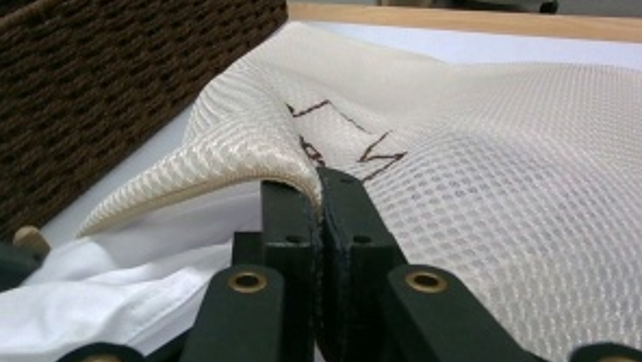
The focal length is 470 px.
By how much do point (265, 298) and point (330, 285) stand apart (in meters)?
0.022

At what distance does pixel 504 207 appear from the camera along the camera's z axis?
0.562 feet

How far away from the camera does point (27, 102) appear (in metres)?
0.256

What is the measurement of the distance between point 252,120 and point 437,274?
0.300ft

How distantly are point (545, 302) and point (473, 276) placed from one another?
0.068ft

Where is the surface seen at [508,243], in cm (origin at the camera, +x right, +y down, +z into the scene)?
(5.9, 2.0, 15.7)

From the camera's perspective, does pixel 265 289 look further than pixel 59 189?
No

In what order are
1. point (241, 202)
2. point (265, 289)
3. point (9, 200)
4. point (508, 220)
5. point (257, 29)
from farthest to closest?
point (257, 29), point (9, 200), point (508, 220), point (241, 202), point (265, 289)

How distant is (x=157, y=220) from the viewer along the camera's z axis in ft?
0.491

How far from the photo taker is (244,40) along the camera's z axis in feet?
1.397

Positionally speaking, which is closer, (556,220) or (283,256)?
(283,256)

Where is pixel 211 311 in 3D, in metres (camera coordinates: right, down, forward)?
(-0.015, 0.018, 0.063)

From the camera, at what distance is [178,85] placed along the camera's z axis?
36.3cm

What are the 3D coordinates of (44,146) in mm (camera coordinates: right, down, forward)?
(-170, -21, 271)

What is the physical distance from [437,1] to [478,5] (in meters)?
0.166

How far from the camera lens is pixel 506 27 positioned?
0.436 metres

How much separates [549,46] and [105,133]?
1.142ft

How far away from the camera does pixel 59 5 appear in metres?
0.260

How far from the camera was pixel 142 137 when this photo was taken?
33.9 centimetres

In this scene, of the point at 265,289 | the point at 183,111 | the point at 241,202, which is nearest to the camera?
the point at 265,289

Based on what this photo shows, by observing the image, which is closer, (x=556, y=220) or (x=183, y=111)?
(x=556, y=220)

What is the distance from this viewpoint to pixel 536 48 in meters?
0.396

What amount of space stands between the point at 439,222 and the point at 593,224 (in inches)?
2.09
